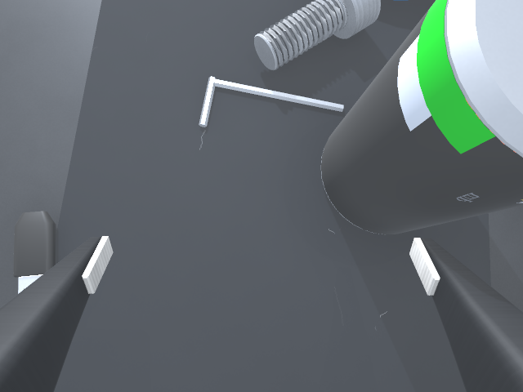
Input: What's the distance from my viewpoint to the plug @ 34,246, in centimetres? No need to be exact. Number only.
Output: 17
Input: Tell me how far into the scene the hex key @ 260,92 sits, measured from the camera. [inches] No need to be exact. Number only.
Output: 8
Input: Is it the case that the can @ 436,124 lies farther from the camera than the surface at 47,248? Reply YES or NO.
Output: NO.
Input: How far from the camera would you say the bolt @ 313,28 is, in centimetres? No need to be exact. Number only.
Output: 19
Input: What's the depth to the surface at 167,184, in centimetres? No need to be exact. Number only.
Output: 19
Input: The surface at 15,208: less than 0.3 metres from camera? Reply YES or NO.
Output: YES.
